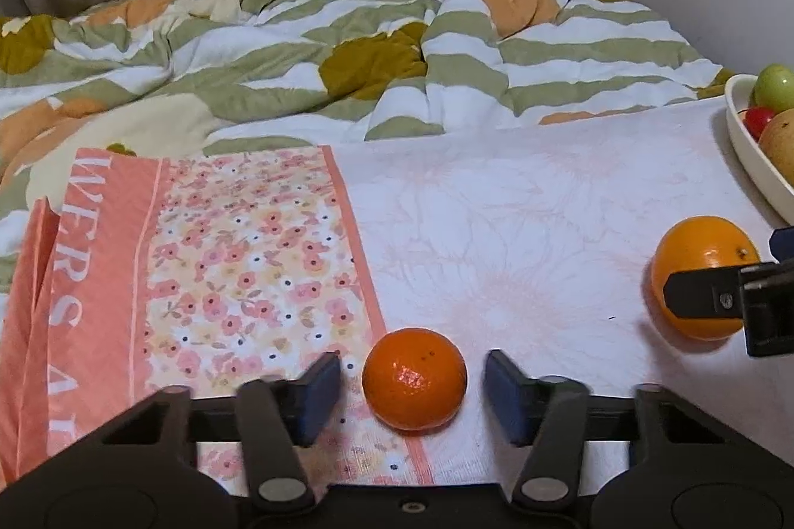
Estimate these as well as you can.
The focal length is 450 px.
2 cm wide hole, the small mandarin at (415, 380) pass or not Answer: nope
